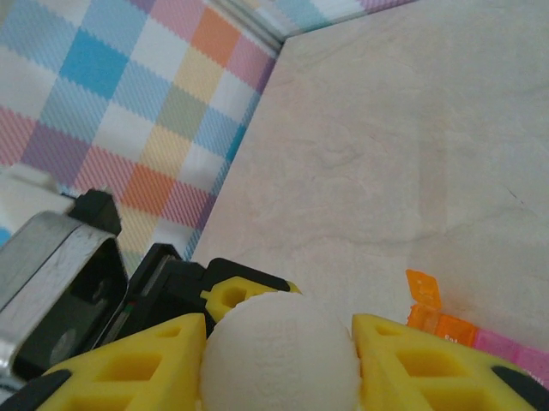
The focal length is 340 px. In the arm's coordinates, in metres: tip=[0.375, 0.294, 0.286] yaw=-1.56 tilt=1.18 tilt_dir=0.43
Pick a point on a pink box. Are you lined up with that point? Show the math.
Pink box: at (489, 342)
Where the gripper would land if lowered vertically: (275, 333)
Error right in the image ≈ -0.009 m (measured parallel to the ground, though from here the point appears right of the landing spot)
Error up in the image ≈ 0.028 m (measured parallel to the ground, though from here the point appears below the landing spot)
Image right, in the arm's axes = (cos(yaw), sin(yaw)) = (cos(-1.56), sin(-1.56)) = (0.011, -1.000)
Image up, in the arm's axes = (-sin(yaw), cos(yaw)) = (1.000, 0.011)
Move = error right × image right + error up × image up = -0.009 × (0.011, -1.000) + 0.028 × (1.000, 0.011) = (0.028, 0.009) m
New position = tip + move = (0.375, 0.294) + (0.028, 0.009) = (0.403, 0.303) m
Length of the move = √(0.028² + 0.009²) = 0.029 m
Lined up (within 0.02 m)? 0.029 ≥ 0.02, so no
